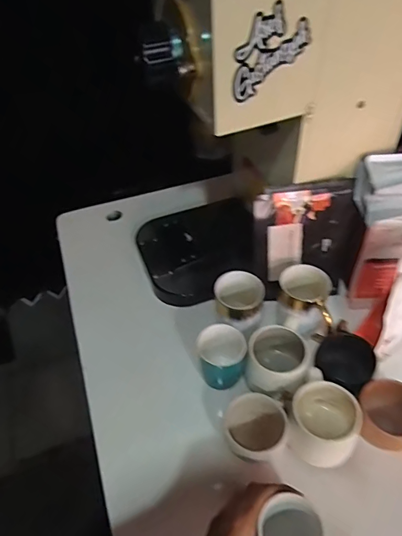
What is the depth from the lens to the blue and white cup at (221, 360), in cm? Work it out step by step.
Edge pixels: (221, 323), (221, 390)
Physical size across the view ~ 9.3 cm
Size in the image = 390 - 323 = 67 px
Focal length ~ 420 px
Depth = focal length * physical size / size in the image = 420 * 9.3 / 67 = 58.3 cm
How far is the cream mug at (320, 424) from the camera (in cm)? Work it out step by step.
Edge pixels: (323, 380), (323, 468)
Physical size across the view ~ 11.0 cm
Size in the image = 468 - 380 = 88 px
Depth = focal length * physical size / size in the image = 420 * 11.0 / 88 = 52.5 cm
